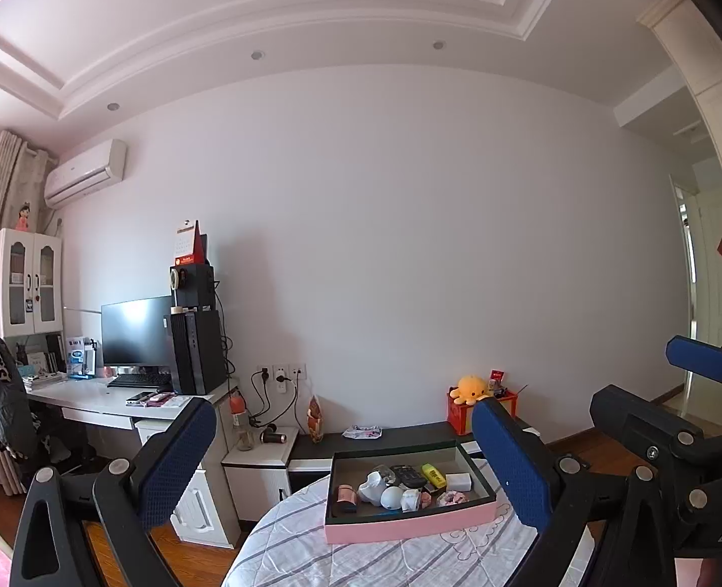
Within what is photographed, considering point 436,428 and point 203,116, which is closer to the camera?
point 436,428

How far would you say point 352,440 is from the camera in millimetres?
1399

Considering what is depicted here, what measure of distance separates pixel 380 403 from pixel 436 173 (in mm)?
1289

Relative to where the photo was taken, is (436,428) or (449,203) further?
(449,203)

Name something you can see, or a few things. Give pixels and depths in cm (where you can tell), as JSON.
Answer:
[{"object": "white block", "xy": [457, 481], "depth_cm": 49.8}, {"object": "doorway", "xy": [714, 305]}, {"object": "low dark cabinet", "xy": [389, 439], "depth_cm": 138.6}, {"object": "pink roll", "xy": [345, 494], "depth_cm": 46.2}, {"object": "black remote", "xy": [409, 475], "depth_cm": 51.4}, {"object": "striped cloth", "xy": [374, 583]}]

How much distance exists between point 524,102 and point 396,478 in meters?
2.368

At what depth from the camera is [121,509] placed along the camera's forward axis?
0.042m

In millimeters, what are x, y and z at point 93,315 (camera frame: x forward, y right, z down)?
(1487, -1770, 118)

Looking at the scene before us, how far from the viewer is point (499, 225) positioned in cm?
162.4

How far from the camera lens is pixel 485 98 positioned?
65.97 inches

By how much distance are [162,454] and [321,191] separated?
5.366 ft

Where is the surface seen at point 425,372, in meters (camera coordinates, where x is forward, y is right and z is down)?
(1.556, 0.338, 0.406)

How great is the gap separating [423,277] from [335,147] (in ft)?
2.850

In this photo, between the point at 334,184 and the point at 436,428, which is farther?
the point at 334,184

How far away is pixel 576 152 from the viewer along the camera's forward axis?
169.3 centimetres

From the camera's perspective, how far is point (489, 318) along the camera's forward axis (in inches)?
62.56

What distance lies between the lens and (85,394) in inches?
41.96

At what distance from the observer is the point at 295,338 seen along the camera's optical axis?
5.026 feet
